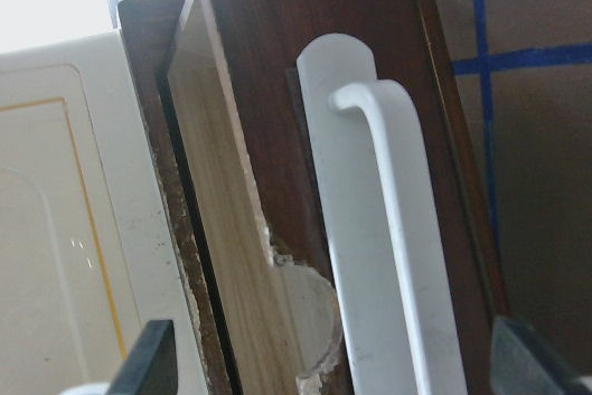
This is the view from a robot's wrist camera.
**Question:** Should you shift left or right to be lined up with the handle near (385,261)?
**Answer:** Right.

